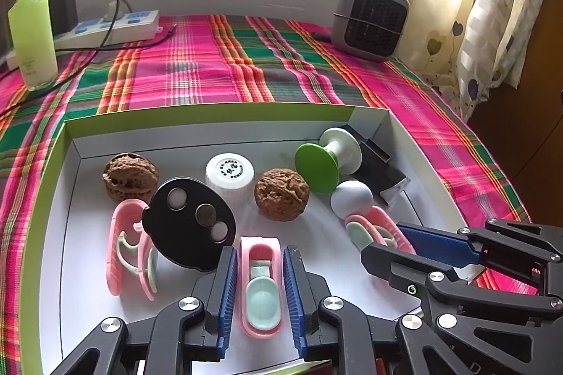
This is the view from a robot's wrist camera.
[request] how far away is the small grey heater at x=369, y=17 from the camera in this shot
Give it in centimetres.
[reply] 29.7
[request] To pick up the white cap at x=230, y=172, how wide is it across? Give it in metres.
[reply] 0.026
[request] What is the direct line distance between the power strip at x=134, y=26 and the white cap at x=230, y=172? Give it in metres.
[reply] 0.283
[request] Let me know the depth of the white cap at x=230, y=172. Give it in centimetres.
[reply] 14.0
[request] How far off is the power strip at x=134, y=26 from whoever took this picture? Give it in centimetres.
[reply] 26.5
